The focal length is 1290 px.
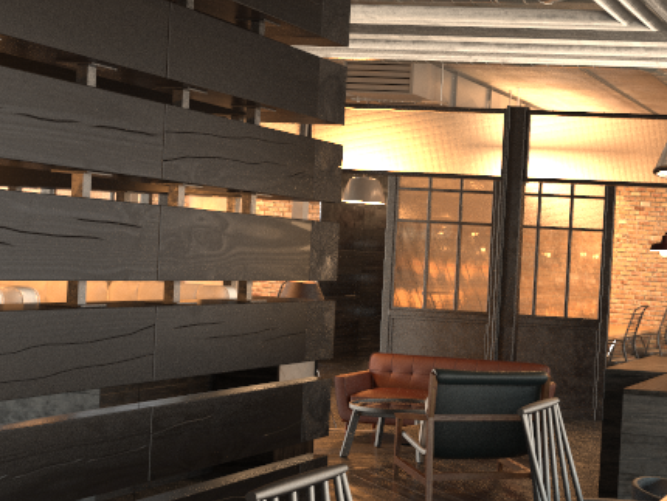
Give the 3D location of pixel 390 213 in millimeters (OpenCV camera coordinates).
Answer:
(550, -353, 12702)

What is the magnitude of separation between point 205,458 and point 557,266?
681 centimetres

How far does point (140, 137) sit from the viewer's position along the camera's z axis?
17.1ft

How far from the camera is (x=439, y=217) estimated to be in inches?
493

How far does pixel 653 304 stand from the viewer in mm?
15272

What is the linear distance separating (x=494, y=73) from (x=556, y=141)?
3.63ft

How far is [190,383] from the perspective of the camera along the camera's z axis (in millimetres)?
5689

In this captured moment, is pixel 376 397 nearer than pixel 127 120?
No

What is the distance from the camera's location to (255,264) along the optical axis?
236 inches

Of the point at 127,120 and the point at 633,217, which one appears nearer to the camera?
the point at 127,120

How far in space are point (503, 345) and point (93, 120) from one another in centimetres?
662

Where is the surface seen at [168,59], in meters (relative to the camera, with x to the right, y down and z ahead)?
(-0.58, -0.72, 5.36)

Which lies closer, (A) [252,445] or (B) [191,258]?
(B) [191,258]

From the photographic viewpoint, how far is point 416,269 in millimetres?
12599

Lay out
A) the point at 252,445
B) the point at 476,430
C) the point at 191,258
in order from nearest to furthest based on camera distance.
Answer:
1. the point at 191,258
2. the point at 252,445
3. the point at 476,430

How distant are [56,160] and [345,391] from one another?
5.86 metres

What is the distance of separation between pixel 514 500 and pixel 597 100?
6.13m

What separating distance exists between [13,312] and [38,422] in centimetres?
43

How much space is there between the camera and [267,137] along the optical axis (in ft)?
19.8

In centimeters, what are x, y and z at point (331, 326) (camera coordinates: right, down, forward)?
(1, 38, 668)

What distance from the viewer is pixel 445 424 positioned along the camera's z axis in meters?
7.75

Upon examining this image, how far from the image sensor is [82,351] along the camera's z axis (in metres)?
4.98

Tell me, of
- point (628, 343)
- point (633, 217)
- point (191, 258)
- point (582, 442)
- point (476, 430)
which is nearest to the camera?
point (191, 258)
